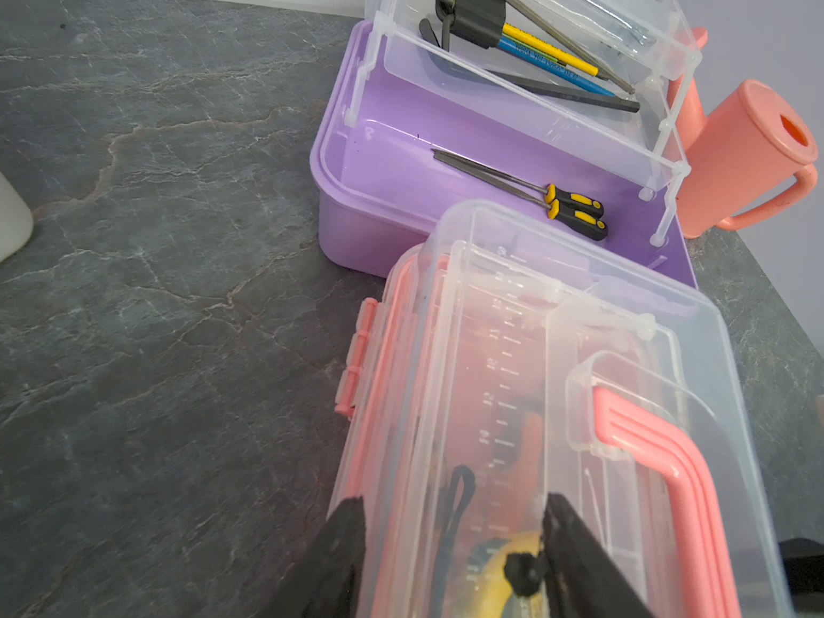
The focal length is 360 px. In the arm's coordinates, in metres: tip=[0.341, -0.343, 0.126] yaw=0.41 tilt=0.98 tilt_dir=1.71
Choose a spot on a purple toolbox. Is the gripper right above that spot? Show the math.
Purple toolbox: at (381, 182)
Where the gripper would land: (432, 517)
Gap right in the picture ≈ -0.007 m
Gap up in the picture ≈ 0.215 m
Picture right, in the arm's axes = (cos(yaw), sin(yaw)) = (cos(0.41), sin(0.41)) = (0.917, 0.399)
Picture up, in the arm's axes = (-sin(yaw), cos(yaw)) = (-0.399, 0.917)
Move = gap right · picture right + gap up · picture up = -0.007 · (0.917, 0.399) + 0.215 · (-0.399, 0.917) = (-0.092, 0.194) m
Target = tip + move = (0.341, -0.343) + (-0.092, 0.194) = (0.249, -0.149) m
Length of the move = √((-0.092)² + 0.194²) = 0.215 m
Lined up (within 0.02 m)? 0.215 ≥ 0.02, so no
